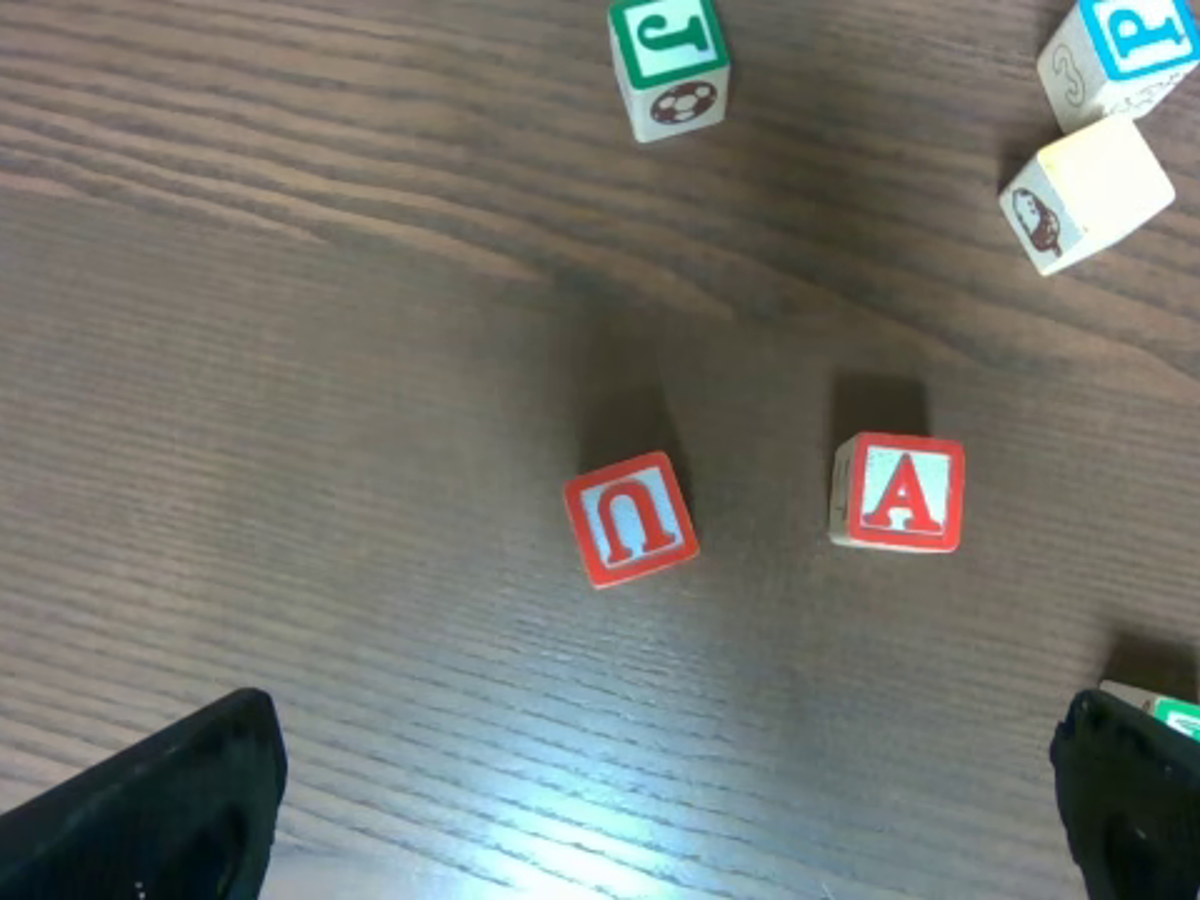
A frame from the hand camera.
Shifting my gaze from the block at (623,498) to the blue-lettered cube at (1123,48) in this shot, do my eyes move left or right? right
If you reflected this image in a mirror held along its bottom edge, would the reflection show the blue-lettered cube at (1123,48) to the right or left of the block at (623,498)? right
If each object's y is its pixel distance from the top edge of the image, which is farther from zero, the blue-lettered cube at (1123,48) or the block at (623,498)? the block
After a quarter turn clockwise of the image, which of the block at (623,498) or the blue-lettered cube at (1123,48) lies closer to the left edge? the block
